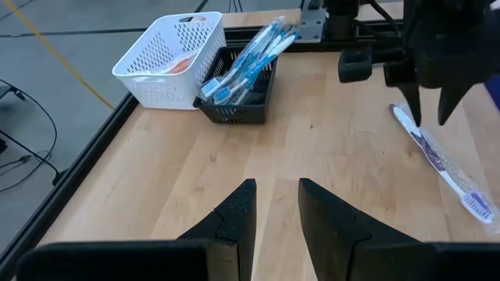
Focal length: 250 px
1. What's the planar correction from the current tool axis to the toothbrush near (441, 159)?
21.5 centimetres right and 6.5 centimetres down
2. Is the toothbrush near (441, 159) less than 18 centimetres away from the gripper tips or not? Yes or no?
no
